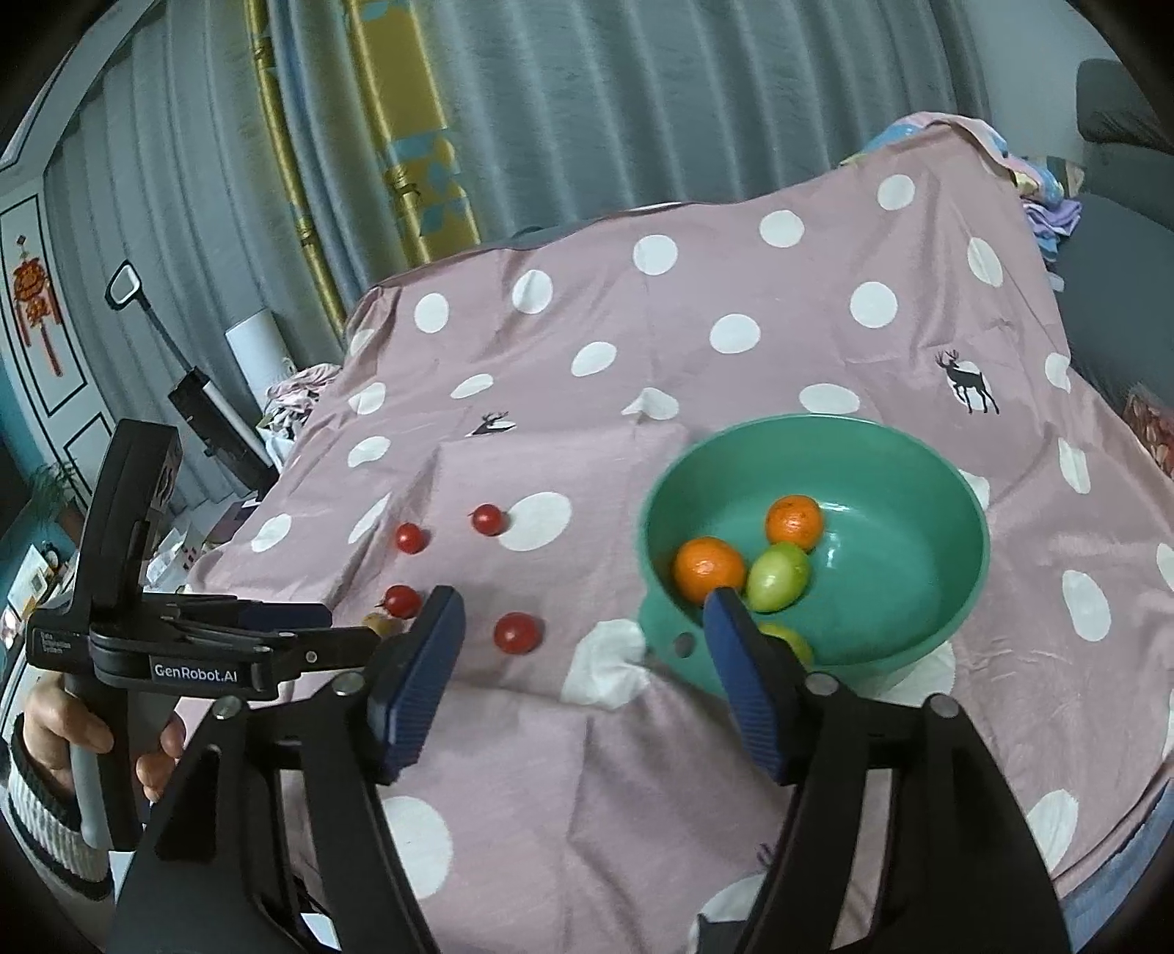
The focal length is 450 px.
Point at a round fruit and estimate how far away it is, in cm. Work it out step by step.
Position in the image: (706, 564)
Opposite edges: (673, 580), (741, 556)
Apparent size = sqrt((741 - 673)^2 + (580 - 556)^2) = 72 px
Physical size ≈ 4.5 cm
Depth = focal length * physical size / apparent size = 450 * 4.5 / 72 = 28.1 cm
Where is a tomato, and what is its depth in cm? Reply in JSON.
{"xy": [515, 634], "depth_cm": 27.7}
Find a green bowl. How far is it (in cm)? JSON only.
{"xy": [899, 561], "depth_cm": 25.1}
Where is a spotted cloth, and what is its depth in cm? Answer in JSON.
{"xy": [585, 803], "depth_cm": 17.7}
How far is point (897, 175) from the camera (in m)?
0.420
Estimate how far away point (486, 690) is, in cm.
23.5
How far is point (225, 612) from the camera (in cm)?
17.2
